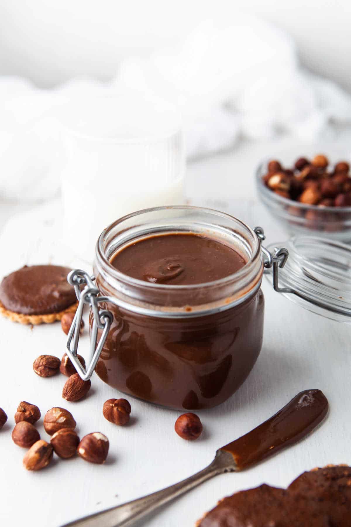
I need to know which is nearer the camera, the shelled hazelnut at 38,456 or the glass of milk. Answer in a sentence.
The shelled hazelnut is closer to the camera.
Whats the length of the shelled hazelnut at 38,456
Tell me briefly.
Roughly 1.7 cm at its longest.
Roughly how long would you say the metal wire clamp at 97,322 is? Answer in a sentence.
It's 5.7 cm long.
Would you mind estimating how wide the glass jar at 180,317 is? Answer in a sentence.
I'd estimate 8.9 cm.
Measure the width of the shelled hazelnut at 38,456 from the image. Tell me briefly.
Approximately 1.2 cm.
Do you know how wide the hazelnut at 94,448 is? Tell me briefly.
Probably around 1.5 cm.
How far apart are the hazelnut at 94,448 and the glass jar at 180,317 in real space, point to point? Tell me briefly.
Roughly 8.0 cm in a straight line.
How much distance lies between the shelled hazelnut at 38,456 and the metal wire clamp at 97,322, point to point? Answer in a sentence.
I'd say 7.3 cm.
